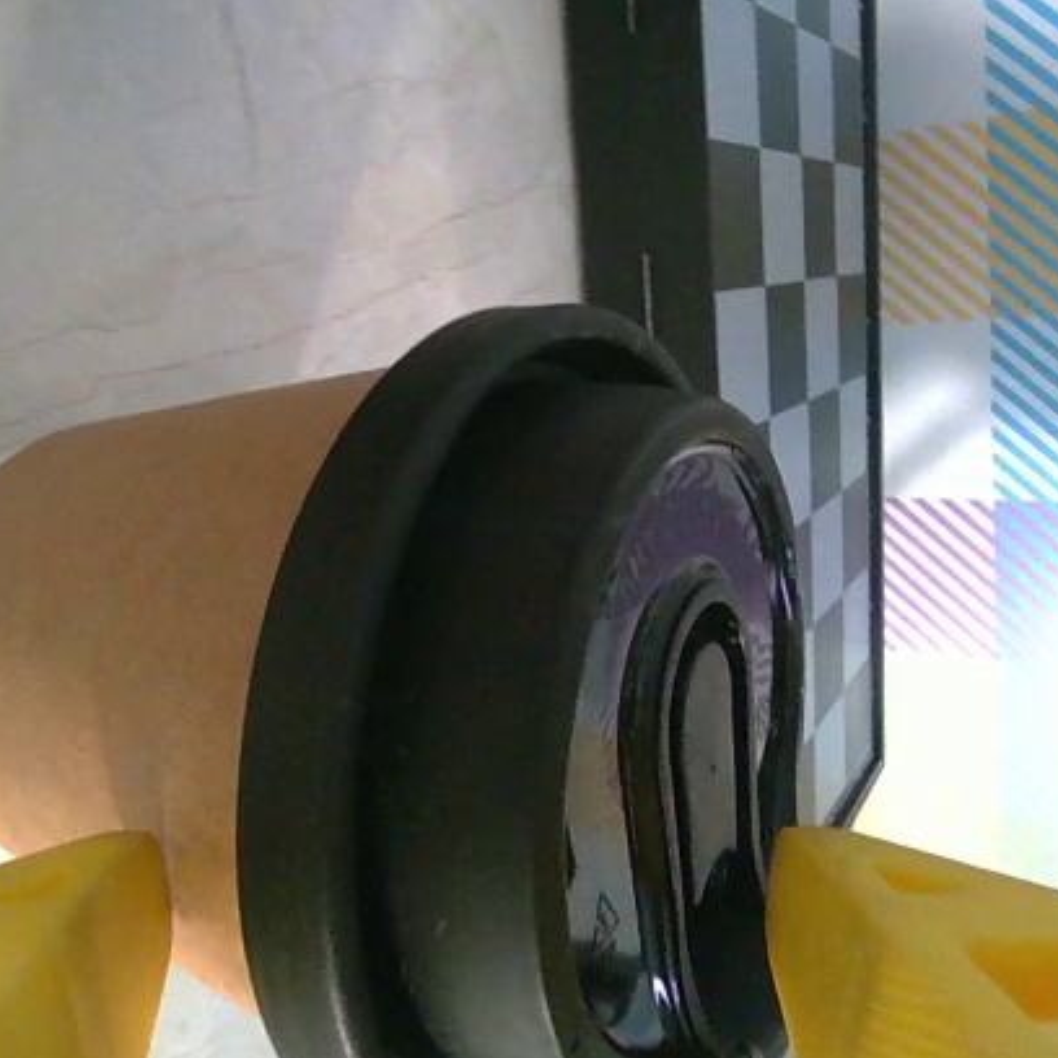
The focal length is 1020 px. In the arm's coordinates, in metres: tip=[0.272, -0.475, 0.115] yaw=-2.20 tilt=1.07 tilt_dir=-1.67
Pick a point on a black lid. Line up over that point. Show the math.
Black lid: at (519, 742)
Going straight down, the gripper lands at: (466, 883)
Gap right in the picture ~ -0.011 m (as if seen from straight overhead; perspective puts the point's pixel right of the landing spot)
Gap up in the picture ~ 0.017 m
Picture right, in the arm's axes = (cos(yaw), sin(yaw)) = (cos(-2.20), sin(-2.20)) = (-0.589, -0.808)
Picture up, in the arm's axes = (-sin(yaw), cos(yaw)) = (0.808, -0.589)
Move = gap right * picture right + gap up * picture up = -0.011 * (-0.589, -0.808) + 0.017 * (0.808, -0.589) = (0.020, -0.001) m
New position = tip + move = (0.272, -0.475) + (0.020, -0.001) = (0.292, -0.476) m
Distance to move = sqrt(0.020**2 + (-0.001)**2) = 0.02002 m
Already lined up (within 0.02 m)? 0.02002 >= 0.02, so no
